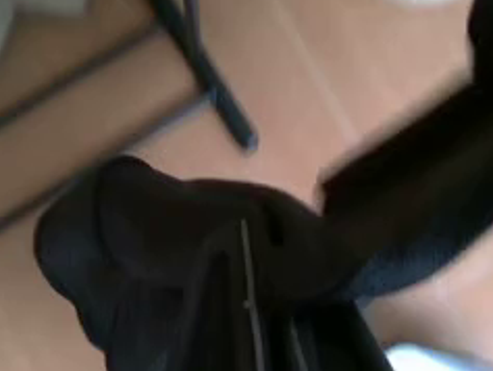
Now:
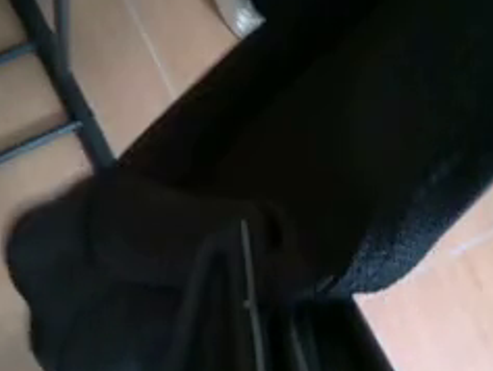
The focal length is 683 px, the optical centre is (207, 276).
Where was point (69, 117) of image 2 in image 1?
[203, 91]
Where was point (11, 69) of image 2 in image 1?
[144, 51]
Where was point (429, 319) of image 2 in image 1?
out of view
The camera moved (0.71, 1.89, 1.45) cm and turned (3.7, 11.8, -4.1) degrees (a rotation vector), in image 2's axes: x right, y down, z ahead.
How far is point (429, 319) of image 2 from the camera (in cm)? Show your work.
In image 1: out of view, so can't triangulate
Estimated depth ≈ 135.3 cm
